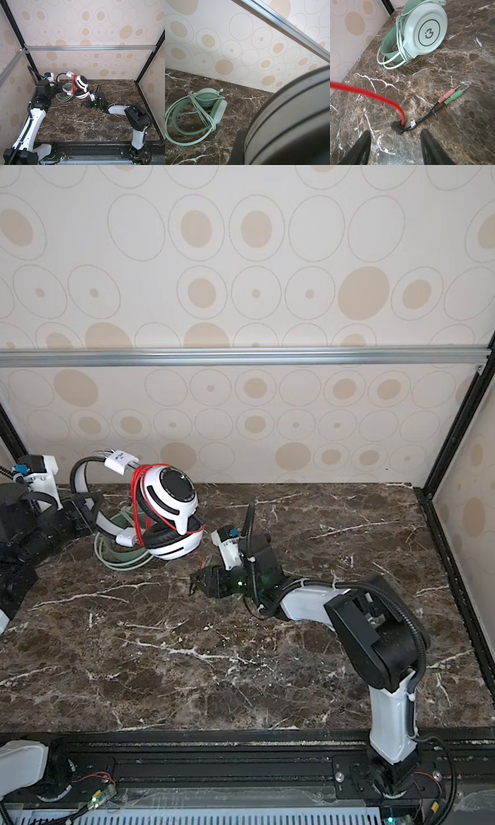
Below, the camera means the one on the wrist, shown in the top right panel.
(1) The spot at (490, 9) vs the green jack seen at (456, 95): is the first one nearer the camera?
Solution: no
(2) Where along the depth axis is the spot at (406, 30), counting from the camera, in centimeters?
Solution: 20.5 centimeters
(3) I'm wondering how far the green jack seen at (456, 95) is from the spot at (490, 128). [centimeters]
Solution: 5.8 centimeters
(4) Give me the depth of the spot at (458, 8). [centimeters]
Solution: 28.9 centimeters
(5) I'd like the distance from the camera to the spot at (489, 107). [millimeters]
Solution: 162 millimeters
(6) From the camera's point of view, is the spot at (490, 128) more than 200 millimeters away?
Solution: no
